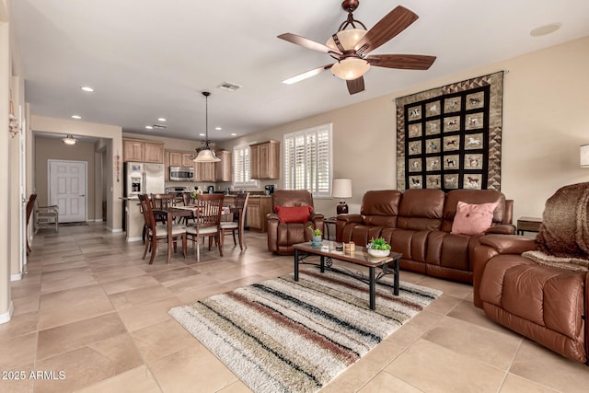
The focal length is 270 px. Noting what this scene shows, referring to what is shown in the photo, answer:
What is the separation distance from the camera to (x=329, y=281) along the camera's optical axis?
305 centimetres

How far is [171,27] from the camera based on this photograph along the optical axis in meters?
2.80

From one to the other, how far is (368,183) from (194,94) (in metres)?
3.51

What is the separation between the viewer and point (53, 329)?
204 centimetres

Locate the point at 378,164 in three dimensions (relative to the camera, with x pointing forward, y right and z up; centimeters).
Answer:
(499, 153, 59)

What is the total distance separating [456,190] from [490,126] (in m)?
1.01

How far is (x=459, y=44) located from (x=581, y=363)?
3172 mm

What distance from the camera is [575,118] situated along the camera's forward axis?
3.16 meters

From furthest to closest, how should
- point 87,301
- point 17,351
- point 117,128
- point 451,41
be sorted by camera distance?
point 117,128, point 451,41, point 87,301, point 17,351

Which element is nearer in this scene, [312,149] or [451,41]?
[451,41]

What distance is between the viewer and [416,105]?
4.46 metres

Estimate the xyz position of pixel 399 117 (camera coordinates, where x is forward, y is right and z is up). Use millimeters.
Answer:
(4664, 1792, 1346)

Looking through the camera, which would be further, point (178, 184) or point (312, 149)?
point (178, 184)

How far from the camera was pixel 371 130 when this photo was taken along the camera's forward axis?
5098 millimetres

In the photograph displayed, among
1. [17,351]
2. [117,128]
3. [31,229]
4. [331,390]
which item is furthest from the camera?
[117,128]

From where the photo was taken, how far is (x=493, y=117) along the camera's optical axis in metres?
3.72

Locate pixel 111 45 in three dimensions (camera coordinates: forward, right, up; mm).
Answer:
(3143, -2093, 1729)

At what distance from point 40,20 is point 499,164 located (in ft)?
18.0

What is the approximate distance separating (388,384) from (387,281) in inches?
66.1

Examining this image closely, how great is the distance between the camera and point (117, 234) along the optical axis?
658cm

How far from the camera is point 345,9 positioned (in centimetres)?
248

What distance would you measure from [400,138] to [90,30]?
4364 millimetres

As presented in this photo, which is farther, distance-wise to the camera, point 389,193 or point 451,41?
point 389,193
